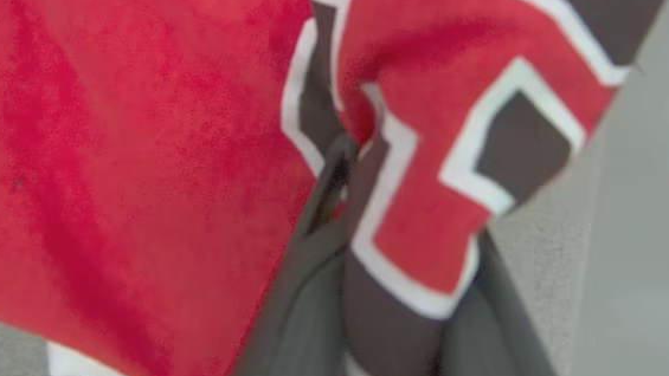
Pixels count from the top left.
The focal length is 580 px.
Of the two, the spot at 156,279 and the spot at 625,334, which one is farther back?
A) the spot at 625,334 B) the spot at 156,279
A
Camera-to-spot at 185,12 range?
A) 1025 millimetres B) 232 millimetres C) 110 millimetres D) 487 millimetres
C
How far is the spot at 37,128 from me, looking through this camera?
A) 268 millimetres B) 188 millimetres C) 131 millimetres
C
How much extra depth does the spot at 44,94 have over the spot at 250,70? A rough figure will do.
20 millimetres.
